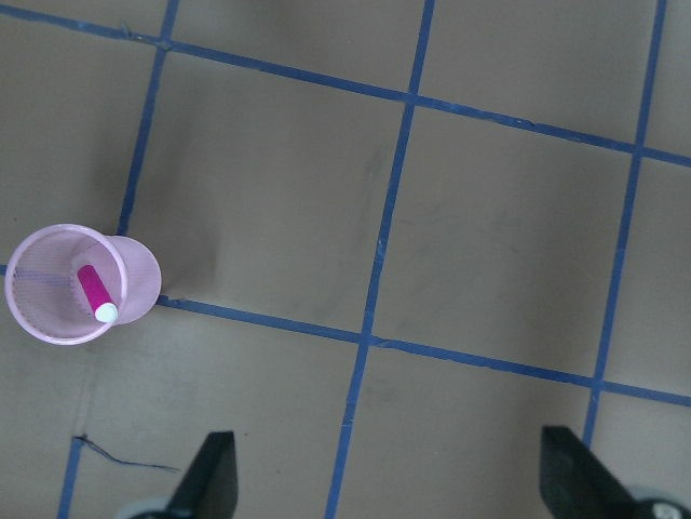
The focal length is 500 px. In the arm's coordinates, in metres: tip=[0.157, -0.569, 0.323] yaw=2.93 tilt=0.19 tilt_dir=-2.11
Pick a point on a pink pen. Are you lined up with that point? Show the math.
Pink pen: at (102, 305)
Where the gripper would land: (340, 344)
Error right in the picture ≈ -0.178 m
Error up in the picture ≈ 0.044 m
Picture right, in the arm's axes = (cos(yaw), sin(yaw)) = (cos(2.93), sin(2.93)) = (-0.978, 0.210)
Picture up, in the arm's axes = (-sin(yaw), cos(yaw)) = (-0.210, -0.978)
Move = error right × picture right + error up × picture up = -0.178 × (-0.978, 0.210) + 0.044 × (-0.210, -0.978) = (0.165, -0.080) m
New position = tip + move = (0.157, -0.569) + (0.165, -0.080) = (0.322, -0.649) m
Length of the move = √(0.165² + (-0.080)²) = 0.183 m
Lined up (within 0.02 m)? 0.183 ≥ 0.02, so no
